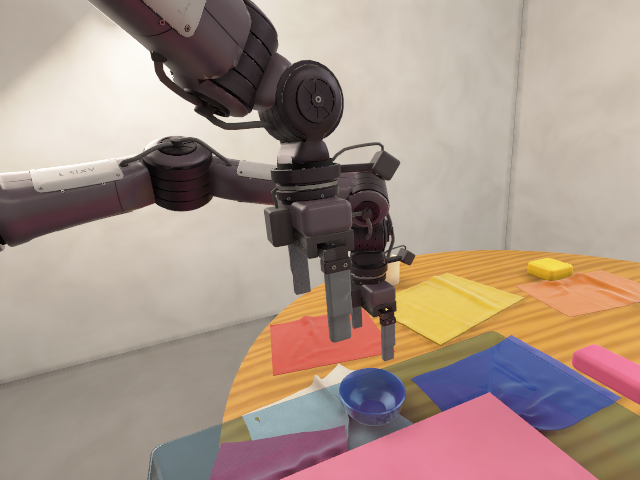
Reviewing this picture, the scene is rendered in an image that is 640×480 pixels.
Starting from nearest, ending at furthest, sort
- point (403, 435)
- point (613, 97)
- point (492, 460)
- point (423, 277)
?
point (492, 460), point (403, 435), point (423, 277), point (613, 97)

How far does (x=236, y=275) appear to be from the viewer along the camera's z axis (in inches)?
90.98

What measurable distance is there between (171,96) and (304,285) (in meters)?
1.924

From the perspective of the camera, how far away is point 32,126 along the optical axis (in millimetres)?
1739

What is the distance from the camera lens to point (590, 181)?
2387mm

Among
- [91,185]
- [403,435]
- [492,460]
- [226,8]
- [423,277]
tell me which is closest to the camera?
[226,8]

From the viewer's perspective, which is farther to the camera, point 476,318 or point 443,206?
point 443,206

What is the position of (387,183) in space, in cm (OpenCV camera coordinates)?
(51.4, -43.0, 256.0)

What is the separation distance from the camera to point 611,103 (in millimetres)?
2190

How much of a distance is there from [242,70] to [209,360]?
2043 mm

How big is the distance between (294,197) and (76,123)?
80.54 inches

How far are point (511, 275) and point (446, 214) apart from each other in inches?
71.10

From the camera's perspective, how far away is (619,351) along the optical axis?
0.709 m

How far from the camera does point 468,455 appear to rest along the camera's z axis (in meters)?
0.487

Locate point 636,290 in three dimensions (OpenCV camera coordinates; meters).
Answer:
(0.889, 0.142, 0.944)

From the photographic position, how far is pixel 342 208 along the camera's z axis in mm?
300

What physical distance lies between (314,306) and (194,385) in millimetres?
1185

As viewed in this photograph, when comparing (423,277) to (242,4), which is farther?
(423,277)

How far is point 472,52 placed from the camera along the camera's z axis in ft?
8.373

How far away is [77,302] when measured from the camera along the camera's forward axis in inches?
78.91

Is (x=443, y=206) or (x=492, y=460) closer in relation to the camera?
(x=492, y=460)

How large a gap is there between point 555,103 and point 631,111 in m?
0.505

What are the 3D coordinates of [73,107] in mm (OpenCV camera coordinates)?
(-1305, -702, 1780)
